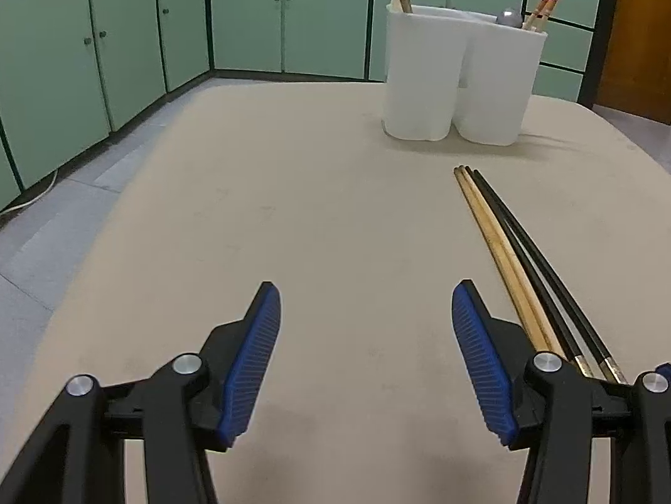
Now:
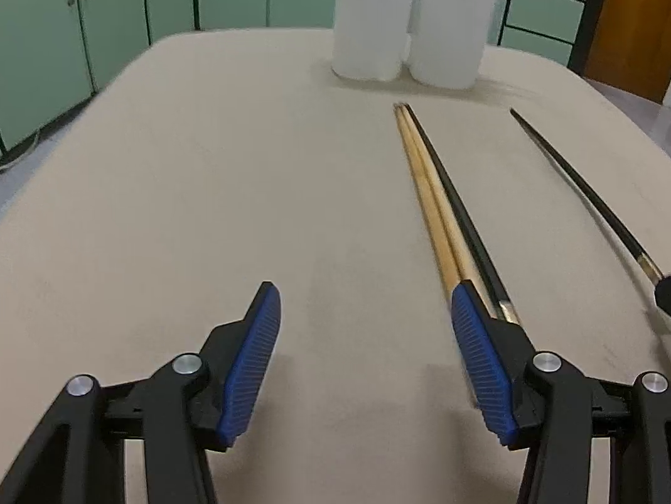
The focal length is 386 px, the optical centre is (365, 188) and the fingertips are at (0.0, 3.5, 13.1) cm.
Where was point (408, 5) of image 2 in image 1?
[459, 67]
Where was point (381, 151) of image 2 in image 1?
[444, 215]
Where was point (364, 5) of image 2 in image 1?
[418, 69]
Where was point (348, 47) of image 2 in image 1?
[400, 108]
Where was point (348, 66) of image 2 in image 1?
[401, 127]
